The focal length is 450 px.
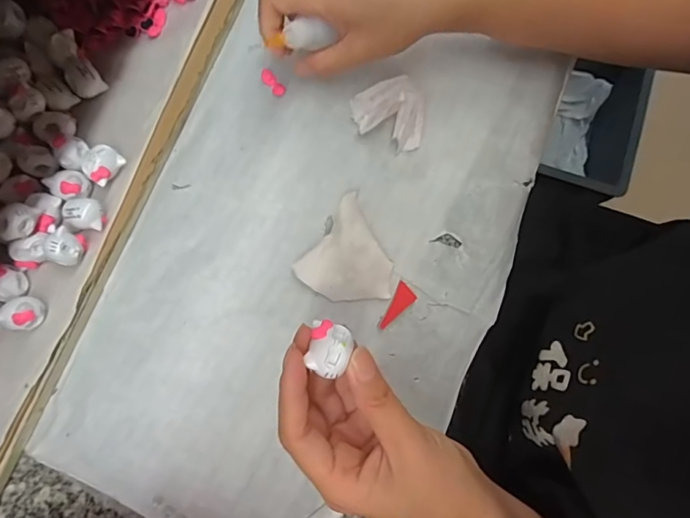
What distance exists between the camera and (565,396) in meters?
0.29

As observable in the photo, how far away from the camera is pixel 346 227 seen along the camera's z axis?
1.018 ft

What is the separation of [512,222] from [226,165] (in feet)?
0.70

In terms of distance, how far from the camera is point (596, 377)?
27.4 cm

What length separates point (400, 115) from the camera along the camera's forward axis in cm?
31.9

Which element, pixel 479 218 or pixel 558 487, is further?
pixel 479 218

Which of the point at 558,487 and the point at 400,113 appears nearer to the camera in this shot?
the point at 558,487

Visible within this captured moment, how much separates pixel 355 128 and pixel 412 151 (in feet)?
0.15

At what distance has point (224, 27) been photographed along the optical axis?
0.34 metres

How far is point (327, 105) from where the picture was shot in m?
0.34

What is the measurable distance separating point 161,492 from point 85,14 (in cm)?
33.8

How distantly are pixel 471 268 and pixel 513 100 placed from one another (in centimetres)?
13.3

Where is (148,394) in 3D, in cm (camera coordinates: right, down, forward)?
(-13.2, 9.1, 29.8)

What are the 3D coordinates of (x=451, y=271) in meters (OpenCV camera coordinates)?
(0.075, 0.008, 0.322)

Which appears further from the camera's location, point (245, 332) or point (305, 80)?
point (305, 80)

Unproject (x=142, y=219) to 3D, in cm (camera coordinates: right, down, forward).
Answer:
(-14.6, -2.9, 32.2)

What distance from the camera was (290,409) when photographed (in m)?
0.20

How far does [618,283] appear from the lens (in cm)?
28.7

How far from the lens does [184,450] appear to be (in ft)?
0.96

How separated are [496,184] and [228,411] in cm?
24.7

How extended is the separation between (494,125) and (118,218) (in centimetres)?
27.7
